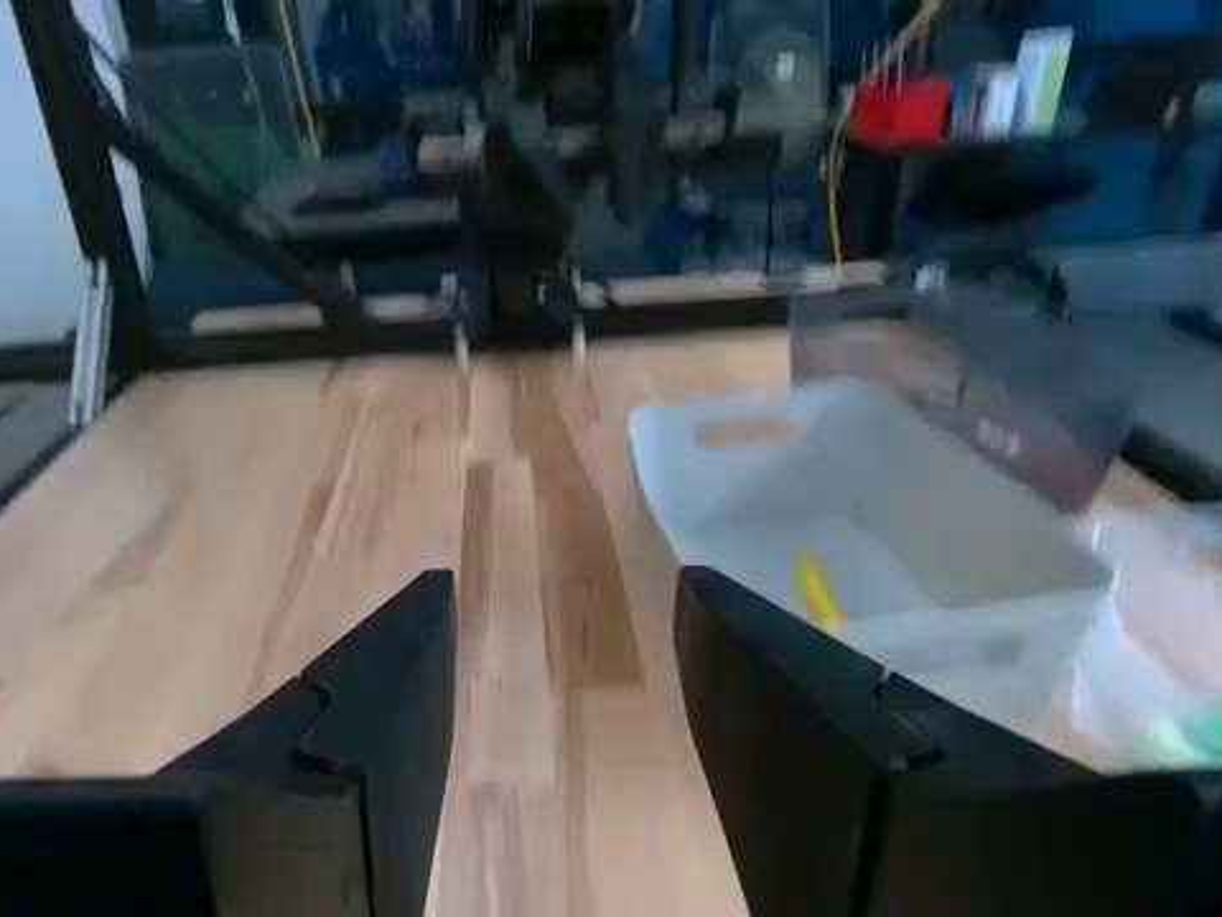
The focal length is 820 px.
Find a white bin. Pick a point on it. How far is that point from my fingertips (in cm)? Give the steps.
Where the fingertips would meet: pixel (577, 600), depth ≈ 10.9 cm
White bin: pixel (800, 472), depth ≈ 46.0 cm
Ahead = object depth - fingertip depth = 46.0 - 10.9 = 35.1 cm
Right of the fingertips ≈ 15.9 cm
Down from the fingertips ≈ -1.2 cm
Straight-line distance = √(ahead² + right² + down²) = √(35.1² + 15.9² + (-1.2)²) = 38.6 cm
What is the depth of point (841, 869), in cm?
6.5
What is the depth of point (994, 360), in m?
0.56
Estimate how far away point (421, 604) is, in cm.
9.2
